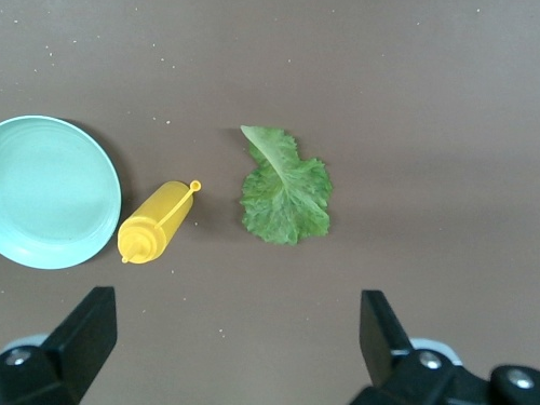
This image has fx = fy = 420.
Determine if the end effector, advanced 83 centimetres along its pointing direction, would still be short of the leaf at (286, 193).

no

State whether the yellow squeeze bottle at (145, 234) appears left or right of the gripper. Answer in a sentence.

Aligning the TCP with the yellow squeeze bottle at (145, 234) requires a shift to the left.

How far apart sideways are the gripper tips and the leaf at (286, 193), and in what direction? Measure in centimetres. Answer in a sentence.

The TCP must translate sideways to align with the leaf at (286, 193), by 3.5 centimetres to the right.

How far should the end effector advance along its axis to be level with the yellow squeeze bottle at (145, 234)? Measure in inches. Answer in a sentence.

The forward distance from the fingertips along the gripper's pointing direction to the yellow squeeze bottle at (145, 234) is 8.8 inches.

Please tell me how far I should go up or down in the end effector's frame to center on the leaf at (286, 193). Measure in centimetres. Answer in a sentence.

In the tool frame, the vertical correction needed to align with the leaf at (286, 193) is 3.9 centimetres down.

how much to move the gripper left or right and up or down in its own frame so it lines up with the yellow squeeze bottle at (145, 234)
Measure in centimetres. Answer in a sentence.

In the end effector's frame, pointing the fingers straight at the yellow squeeze bottle at (145, 234) calls for a shift of 10.3 centimetres to the left and 4.8 centimetres down.

